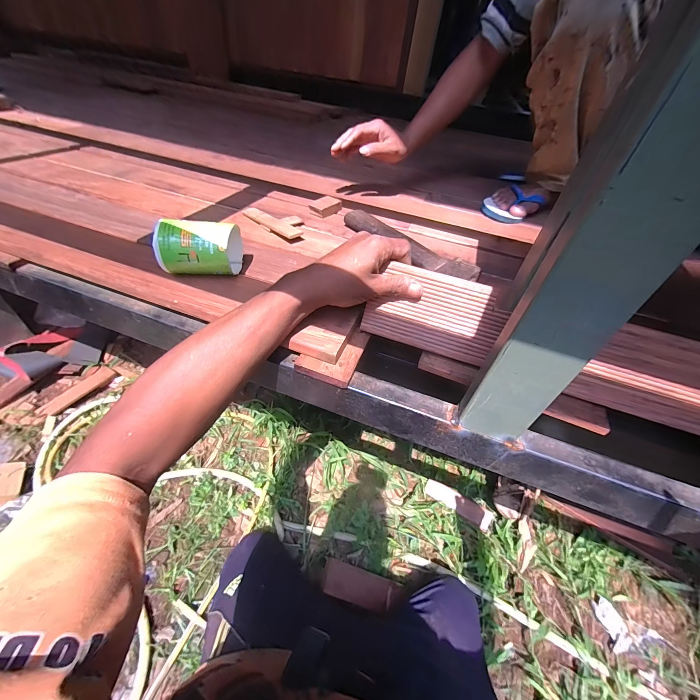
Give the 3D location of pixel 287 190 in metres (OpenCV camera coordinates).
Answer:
(-0.138, -0.350, 0.668)

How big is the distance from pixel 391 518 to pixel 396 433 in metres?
0.65

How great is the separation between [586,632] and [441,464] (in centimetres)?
48.0

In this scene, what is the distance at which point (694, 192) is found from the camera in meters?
0.15

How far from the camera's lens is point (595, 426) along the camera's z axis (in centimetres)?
32.5

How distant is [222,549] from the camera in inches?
31.55

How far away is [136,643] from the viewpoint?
648 mm

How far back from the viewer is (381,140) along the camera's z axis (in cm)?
60.7

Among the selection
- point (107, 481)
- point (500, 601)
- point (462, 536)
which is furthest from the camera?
point (462, 536)

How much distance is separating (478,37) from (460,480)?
1.11 meters

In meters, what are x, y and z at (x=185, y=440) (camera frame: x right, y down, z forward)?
(-0.156, 0.086, 0.288)

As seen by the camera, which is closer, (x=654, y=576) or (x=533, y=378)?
(x=533, y=378)

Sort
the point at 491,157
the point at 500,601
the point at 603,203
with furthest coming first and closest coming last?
1. the point at 491,157
2. the point at 500,601
3. the point at 603,203

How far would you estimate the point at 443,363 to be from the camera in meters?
0.37

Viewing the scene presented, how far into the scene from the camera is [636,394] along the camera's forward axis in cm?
32.0

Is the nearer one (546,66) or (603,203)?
(603,203)

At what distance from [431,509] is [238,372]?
0.83 meters

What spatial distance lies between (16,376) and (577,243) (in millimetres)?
1492

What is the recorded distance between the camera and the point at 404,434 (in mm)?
362

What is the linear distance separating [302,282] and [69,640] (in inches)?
11.73

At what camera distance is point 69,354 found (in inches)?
43.14

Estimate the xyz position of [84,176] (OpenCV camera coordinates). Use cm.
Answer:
(-52.7, -34.4, 60.2)

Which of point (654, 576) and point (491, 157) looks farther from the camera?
point (491, 157)
